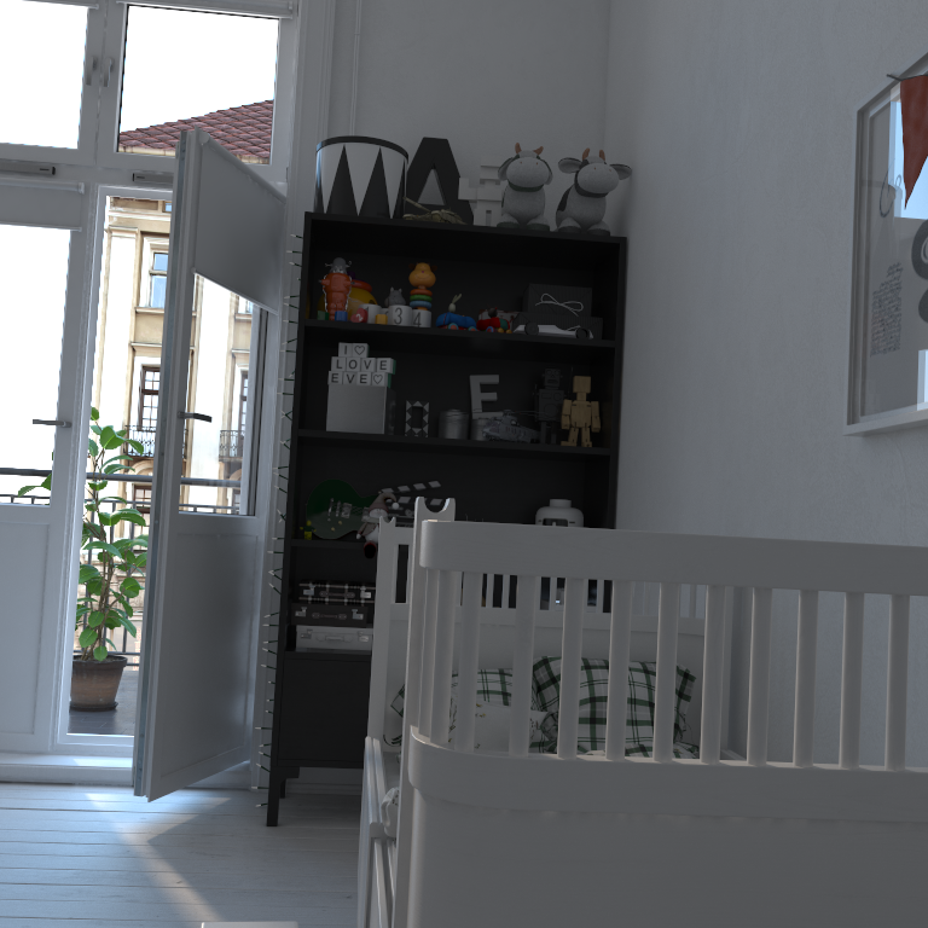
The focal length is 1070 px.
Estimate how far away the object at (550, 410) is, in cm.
320.3
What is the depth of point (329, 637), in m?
3.065
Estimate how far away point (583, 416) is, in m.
3.121
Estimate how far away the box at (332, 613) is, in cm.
309.8
